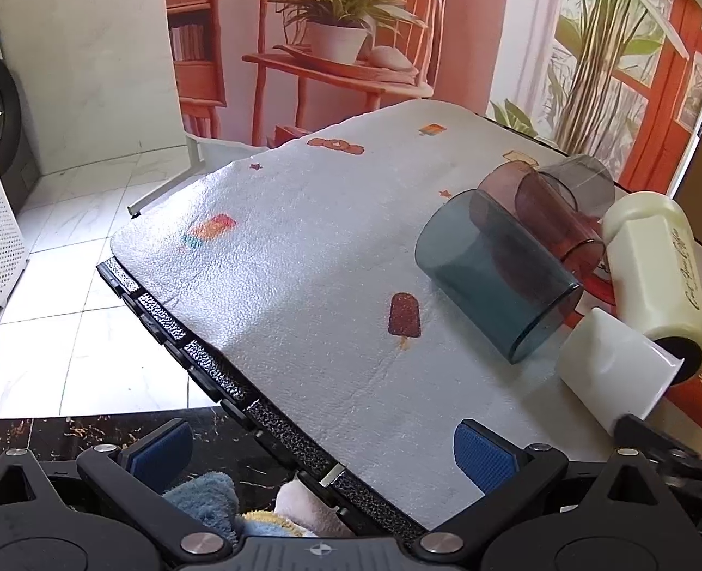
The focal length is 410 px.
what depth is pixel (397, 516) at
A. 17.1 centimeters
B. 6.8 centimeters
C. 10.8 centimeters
A
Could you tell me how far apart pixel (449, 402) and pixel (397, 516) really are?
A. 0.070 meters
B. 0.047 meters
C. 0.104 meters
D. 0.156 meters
A
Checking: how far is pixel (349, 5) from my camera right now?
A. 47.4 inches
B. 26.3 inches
B
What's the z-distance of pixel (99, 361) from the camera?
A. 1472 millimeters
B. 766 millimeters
B
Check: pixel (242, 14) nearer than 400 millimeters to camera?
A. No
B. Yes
A
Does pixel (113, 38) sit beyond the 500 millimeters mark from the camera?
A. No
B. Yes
B
